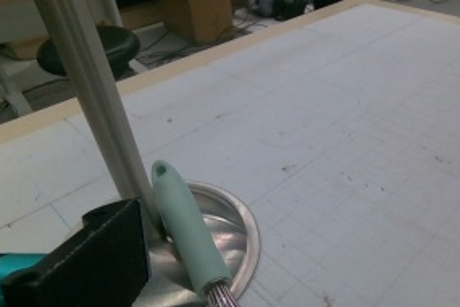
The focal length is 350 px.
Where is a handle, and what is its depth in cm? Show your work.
Pixel: (175, 202)
Edge pixels: (170, 233), (202, 217)
Size in the image = √((202 − 170)² + (233 − 217)²) = 36 px
True size ≈ 2.3 cm
Distance from the camera = focal length × true size / size in the image = 350 × 2.3 / 36 = 22.4 cm
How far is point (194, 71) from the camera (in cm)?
48.3
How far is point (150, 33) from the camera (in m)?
2.385
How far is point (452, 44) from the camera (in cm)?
54.1
